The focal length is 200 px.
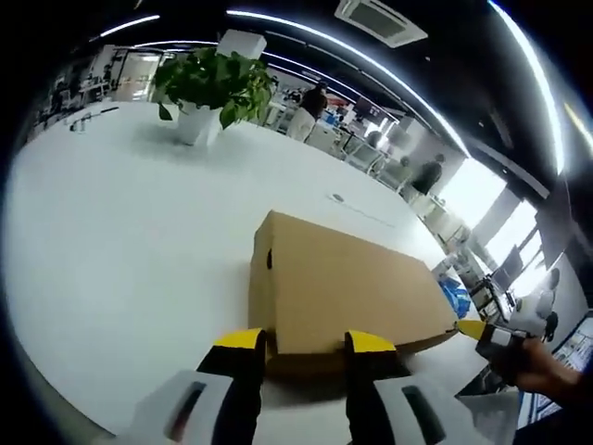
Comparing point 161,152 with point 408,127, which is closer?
point 161,152

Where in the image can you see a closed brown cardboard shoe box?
[346, 287]

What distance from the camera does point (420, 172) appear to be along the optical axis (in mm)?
2719

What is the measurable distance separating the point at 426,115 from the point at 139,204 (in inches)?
215.14

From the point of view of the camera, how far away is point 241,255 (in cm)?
26.7

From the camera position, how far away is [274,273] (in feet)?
0.474

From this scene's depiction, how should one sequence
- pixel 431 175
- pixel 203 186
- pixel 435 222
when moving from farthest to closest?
pixel 435 222 → pixel 431 175 → pixel 203 186

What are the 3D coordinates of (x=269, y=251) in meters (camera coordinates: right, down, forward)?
(-0.031, 0.010, 0.167)

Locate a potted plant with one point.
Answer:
(208, 88)

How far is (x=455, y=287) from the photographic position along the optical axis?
44.1cm

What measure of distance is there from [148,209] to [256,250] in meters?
0.202

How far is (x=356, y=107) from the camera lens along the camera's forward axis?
2.618m

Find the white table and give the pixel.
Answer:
(119, 249)

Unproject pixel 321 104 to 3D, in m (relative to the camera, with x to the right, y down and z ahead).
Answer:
(0.216, -1.849, 2.192)

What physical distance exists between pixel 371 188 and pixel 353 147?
2.006 m

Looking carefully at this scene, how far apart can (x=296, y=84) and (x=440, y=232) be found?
5.099m

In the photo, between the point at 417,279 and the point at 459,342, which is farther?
the point at 459,342

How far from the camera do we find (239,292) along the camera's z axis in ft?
0.740

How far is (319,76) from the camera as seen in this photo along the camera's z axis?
3.900 meters

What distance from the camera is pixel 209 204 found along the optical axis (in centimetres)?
30.8
